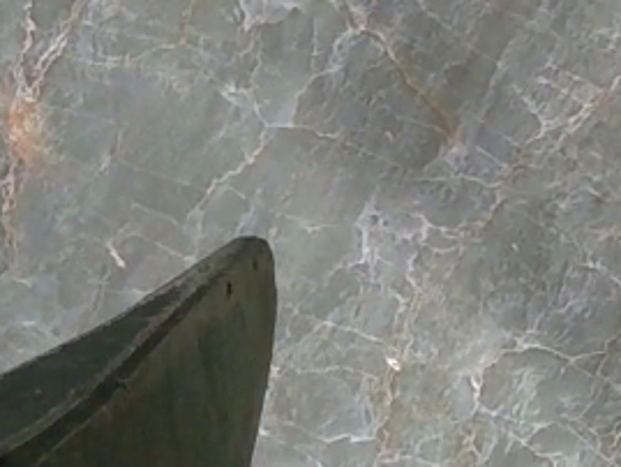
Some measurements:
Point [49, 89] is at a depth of 244 mm.
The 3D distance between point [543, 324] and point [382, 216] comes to 47 mm.
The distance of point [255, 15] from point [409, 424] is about 107 mm.
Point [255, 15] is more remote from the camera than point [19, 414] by 136 mm.
